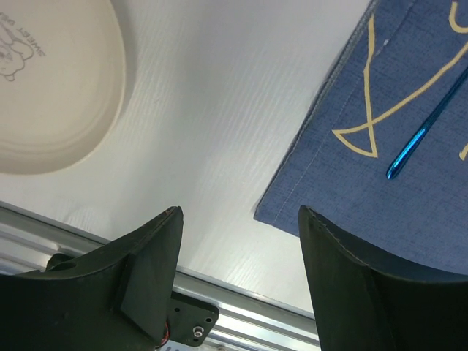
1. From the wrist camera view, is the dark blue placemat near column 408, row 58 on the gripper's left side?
nope
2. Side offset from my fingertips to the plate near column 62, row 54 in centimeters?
14.0cm to the left
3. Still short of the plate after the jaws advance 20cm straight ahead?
nope
